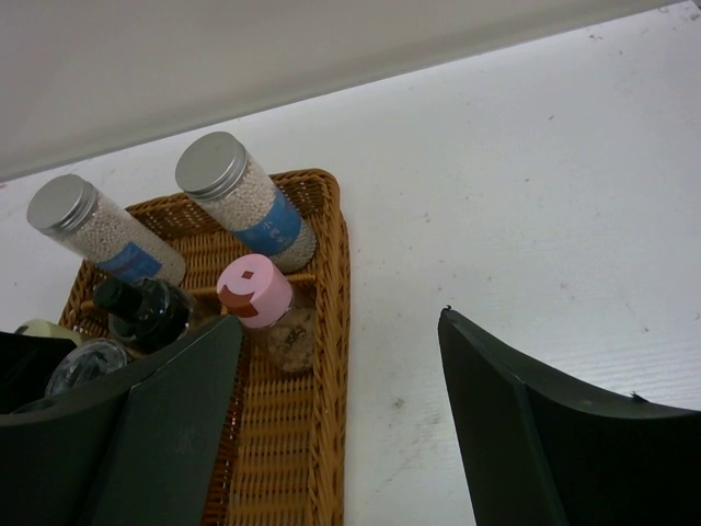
Which is closer to the camera if you compare the table at <526, 197> and point <137, 26>? Use a full sentence. In the comparison between the table at <526, 197> and point <137, 26>, the closer to the camera is the table at <526, 197>.
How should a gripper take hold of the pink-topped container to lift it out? Gently, around its sides
what's the real distance point <103, 190> to the pink-topped shaker at <254, 292>
In centimeters, please. Use a full sentence. The vector from point <103, 190> to the pink-topped shaker at <254, 292> has a length of 45.9 cm.
depth of point <628, 128> relative to point <530, 412>, how much more
In centimeters, please. Use a full sentence. The distance from the camera to point <628, 128> exceeds that to point <530, 412> by 35.5 cm.
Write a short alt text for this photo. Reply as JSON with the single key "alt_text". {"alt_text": "A brown wicker basket holding several jars and bottles, seen between dark gripper fingers"}
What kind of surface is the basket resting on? A plain white tabletop
What distance is the pink-topped shaker at <254, 292> from the camera at, in centimeters? Use a full sentence. Judging by eye, the pink-topped shaker at <254, 292> is 30.6 cm from the camera.
